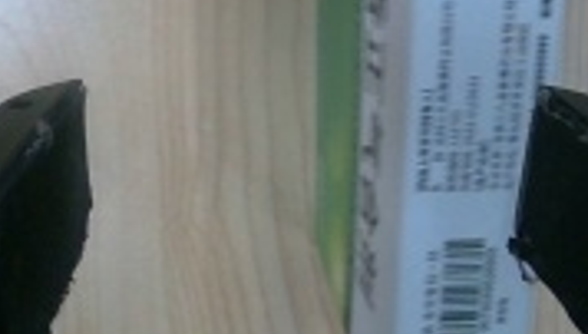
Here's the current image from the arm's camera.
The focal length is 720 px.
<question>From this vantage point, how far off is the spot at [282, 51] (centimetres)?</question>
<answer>Somewhere near 22.2 centimetres.</answer>
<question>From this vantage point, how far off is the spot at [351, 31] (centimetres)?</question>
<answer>Somewhere near 17.5 centimetres.</answer>
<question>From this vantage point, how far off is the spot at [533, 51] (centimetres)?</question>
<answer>Somewhere near 13.3 centimetres.</answer>
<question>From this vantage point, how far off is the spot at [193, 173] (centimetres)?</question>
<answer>Somewhere near 23.3 centimetres.</answer>
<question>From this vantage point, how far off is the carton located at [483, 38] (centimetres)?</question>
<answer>Somewhere near 13.2 centimetres.</answer>
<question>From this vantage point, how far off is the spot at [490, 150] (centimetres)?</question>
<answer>Somewhere near 14.0 centimetres.</answer>
